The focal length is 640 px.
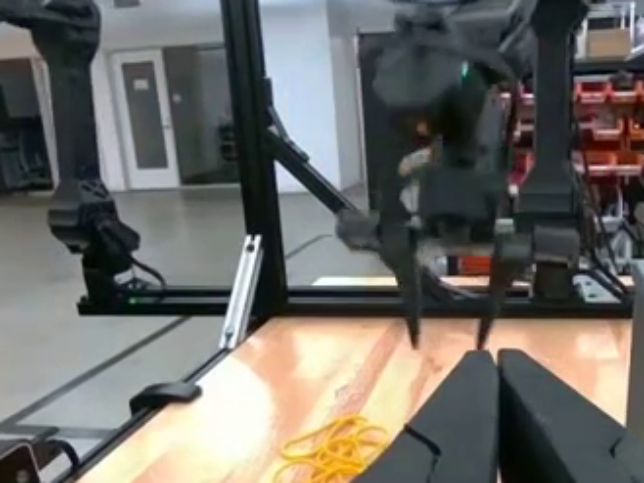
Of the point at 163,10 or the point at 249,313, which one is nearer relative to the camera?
the point at 249,313

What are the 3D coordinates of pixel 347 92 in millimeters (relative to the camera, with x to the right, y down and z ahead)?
(206, -1100, 4777)

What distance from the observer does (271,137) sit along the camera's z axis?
30.68 inches

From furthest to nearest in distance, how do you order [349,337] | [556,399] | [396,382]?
[349,337] → [396,382] → [556,399]

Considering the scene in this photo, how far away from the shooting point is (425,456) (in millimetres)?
65

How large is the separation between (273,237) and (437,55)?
43.5 centimetres

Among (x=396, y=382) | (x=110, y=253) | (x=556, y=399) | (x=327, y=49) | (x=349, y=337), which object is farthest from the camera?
(x=327, y=49)

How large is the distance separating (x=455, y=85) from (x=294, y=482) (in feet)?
0.975

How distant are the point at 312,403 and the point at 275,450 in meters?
0.080

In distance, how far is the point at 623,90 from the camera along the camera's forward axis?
6.574ft

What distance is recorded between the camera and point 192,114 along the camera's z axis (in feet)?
16.359

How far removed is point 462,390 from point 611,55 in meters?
2.200

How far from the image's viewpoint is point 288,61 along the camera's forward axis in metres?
4.832

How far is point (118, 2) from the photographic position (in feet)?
16.370

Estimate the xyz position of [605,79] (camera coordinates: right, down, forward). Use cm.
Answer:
(95.8, -55.4, 203.5)

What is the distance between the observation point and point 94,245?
877mm

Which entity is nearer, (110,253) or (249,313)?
(249,313)

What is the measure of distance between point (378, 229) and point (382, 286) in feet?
1.206

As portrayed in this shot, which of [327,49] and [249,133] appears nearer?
[249,133]

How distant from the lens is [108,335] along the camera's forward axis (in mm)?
3421

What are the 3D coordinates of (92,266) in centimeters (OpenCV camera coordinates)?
(-29.7, 3.5, 89.6)

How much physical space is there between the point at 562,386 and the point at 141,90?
5271 millimetres

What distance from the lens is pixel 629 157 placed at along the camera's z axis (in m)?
2.073
